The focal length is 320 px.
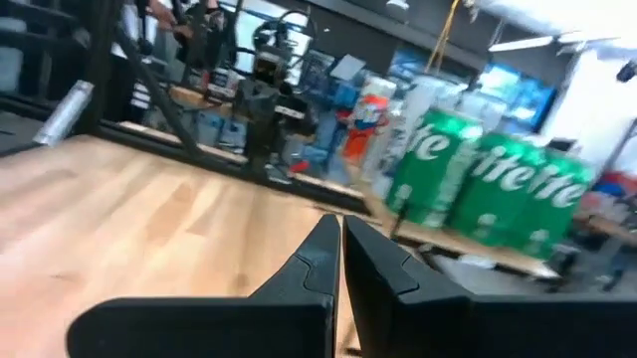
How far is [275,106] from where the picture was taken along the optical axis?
55.3 centimetres

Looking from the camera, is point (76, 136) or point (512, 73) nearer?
point (76, 136)

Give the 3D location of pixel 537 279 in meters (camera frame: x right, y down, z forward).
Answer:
(0.236, 0.111, 0.339)

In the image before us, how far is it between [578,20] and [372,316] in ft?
17.105

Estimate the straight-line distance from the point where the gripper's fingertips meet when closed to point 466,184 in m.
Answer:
0.270

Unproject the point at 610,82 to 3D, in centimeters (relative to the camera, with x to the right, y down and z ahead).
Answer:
(344.7, -109.1, 372.7)

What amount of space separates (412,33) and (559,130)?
7.399 ft

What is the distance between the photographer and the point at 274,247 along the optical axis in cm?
48.7

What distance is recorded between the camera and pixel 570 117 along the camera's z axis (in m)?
4.003

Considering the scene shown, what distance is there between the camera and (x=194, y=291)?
0.343 metres

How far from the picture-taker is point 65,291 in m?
0.287

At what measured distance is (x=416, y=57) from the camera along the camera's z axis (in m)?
4.176

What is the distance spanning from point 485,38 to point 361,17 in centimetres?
170.1

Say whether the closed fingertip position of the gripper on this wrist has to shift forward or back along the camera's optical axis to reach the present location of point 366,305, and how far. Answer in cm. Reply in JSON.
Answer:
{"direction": "back", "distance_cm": 3.3}

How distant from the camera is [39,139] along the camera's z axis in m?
0.538

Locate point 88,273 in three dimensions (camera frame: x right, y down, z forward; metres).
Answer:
(-0.224, 0.097, 0.314)

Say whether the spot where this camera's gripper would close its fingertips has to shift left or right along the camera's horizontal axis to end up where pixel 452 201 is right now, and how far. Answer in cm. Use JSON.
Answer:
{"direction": "right", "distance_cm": 12.8}

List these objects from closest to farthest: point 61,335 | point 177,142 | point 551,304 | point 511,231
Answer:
point 551,304
point 61,335
point 511,231
point 177,142

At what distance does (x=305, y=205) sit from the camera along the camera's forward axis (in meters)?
0.703

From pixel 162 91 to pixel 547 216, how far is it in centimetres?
68.5

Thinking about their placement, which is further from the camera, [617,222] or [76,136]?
[617,222]

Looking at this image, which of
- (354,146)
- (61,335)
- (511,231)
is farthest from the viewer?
(354,146)

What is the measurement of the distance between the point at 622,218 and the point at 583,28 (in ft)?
7.889

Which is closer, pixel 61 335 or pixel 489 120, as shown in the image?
pixel 61 335

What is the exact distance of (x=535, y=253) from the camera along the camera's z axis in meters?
0.341

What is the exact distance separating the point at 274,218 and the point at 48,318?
1.160 ft

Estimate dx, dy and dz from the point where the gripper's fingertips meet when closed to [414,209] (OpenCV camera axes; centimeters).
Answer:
(8.6, 1.5, 20.6)
